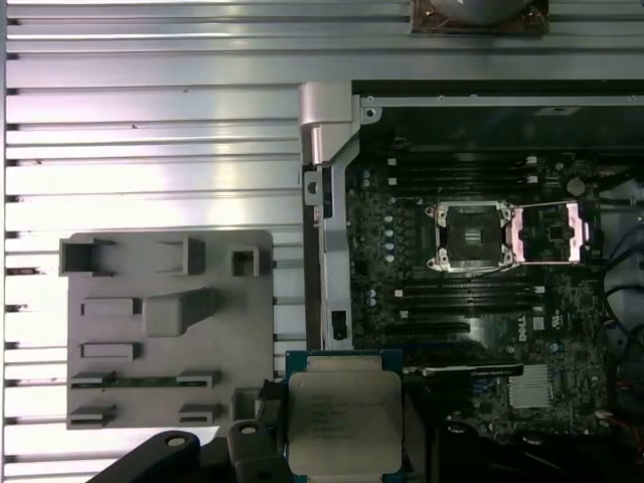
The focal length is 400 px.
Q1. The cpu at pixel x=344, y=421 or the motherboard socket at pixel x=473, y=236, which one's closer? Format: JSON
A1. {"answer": "cpu"}

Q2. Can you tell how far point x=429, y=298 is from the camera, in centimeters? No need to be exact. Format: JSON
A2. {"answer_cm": 42}

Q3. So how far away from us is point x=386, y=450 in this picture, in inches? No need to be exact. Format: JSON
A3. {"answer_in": 6}

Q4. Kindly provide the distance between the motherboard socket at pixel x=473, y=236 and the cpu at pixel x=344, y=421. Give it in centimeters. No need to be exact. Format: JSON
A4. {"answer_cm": 33}

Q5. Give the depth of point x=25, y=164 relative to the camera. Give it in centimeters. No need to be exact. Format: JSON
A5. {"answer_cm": 44}

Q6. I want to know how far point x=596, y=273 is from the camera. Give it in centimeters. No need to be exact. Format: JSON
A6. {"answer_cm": 43}

